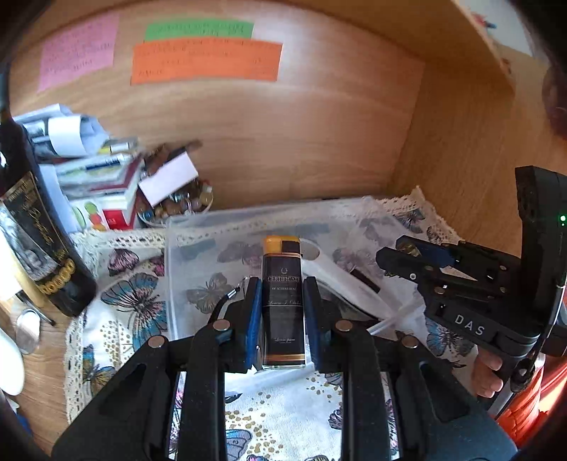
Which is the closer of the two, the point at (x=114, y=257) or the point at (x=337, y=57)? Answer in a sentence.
Comparing the point at (x=114, y=257) with the point at (x=337, y=57), the nearer to the camera is the point at (x=114, y=257).
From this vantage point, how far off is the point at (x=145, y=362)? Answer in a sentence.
The point at (x=145, y=362) has a depth from the camera of 54 millimetres.
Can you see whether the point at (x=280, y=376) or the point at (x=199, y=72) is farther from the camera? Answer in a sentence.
In terms of distance to the camera, between the point at (x=280, y=376) and the point at (x=199, y=72) the larger belongs to the point at (x=199, y=72).
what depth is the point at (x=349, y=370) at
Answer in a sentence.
Looking through the camera, the point at (x=349, y=370) is about 56 millimetres away.
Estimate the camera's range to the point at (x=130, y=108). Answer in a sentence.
Relative to the camera, the point at (x=130, y=108) sits at a depth of 206 millimetres.
